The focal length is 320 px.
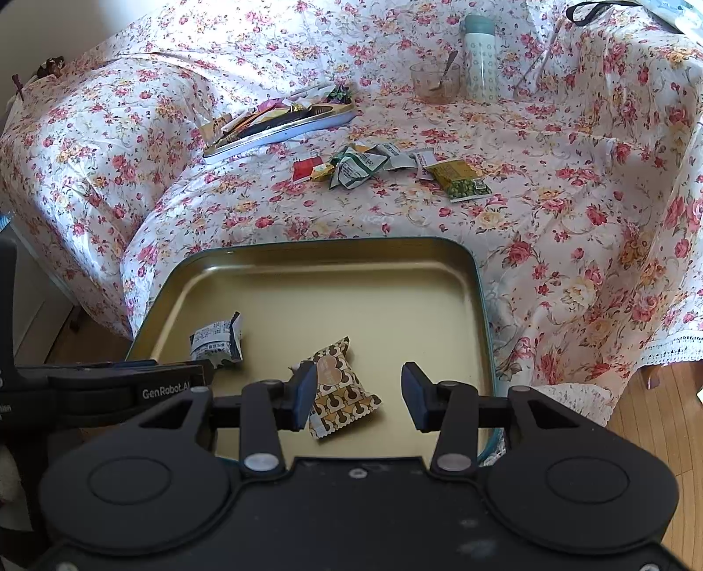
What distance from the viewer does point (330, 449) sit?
213mm

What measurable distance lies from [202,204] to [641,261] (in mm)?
588

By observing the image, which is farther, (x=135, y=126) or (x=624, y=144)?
(x=135, y=126)

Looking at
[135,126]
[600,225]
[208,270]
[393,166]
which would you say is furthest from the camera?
[135,126]

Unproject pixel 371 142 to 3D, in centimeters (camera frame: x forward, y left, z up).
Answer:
(42.0, -1.4, 20.0)

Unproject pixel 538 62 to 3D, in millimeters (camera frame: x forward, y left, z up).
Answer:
(447, -338, 431)

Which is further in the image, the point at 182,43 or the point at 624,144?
the point at 182,43

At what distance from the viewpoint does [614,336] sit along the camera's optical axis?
0.798 ft

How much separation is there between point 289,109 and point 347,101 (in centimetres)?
10.9

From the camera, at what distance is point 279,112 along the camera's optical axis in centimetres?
53.6

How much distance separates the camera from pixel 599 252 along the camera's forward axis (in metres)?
0.262

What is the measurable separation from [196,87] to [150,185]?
0.270 m

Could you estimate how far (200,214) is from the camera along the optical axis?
0.435 m

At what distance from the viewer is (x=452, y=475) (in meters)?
0.052

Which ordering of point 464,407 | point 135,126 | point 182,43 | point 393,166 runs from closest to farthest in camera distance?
1. point 464,407
2. point 393,166
3. point 135,126
4. point 182,43

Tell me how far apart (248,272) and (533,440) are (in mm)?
330

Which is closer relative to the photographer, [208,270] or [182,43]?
[208,270]

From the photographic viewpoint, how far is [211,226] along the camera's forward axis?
0.401 metres

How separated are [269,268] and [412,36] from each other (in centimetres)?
56.8

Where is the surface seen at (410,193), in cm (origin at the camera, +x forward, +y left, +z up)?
(36.0, -5.6, 10.7)

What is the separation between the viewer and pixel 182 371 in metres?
0.151

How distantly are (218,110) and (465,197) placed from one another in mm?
650

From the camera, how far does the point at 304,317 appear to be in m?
0.294
